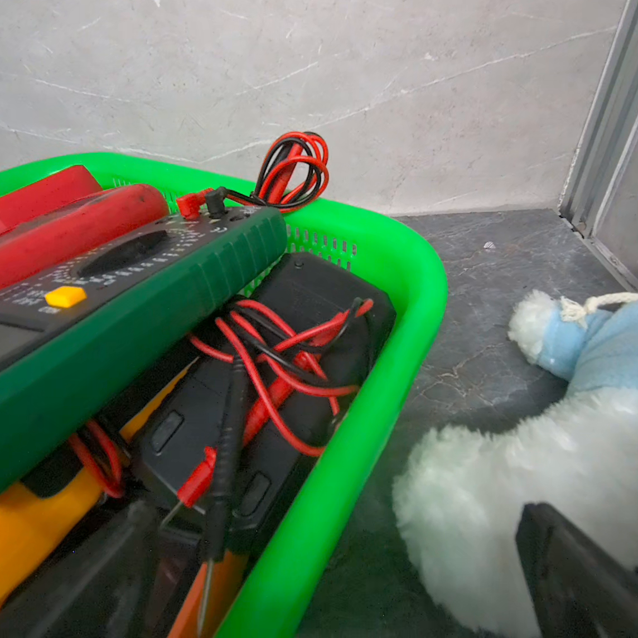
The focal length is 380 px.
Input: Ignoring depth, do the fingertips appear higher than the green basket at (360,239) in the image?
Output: no
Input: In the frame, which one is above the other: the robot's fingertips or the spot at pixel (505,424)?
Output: the spot at pixel (505,424)
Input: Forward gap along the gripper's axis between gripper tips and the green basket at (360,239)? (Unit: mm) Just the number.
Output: 163
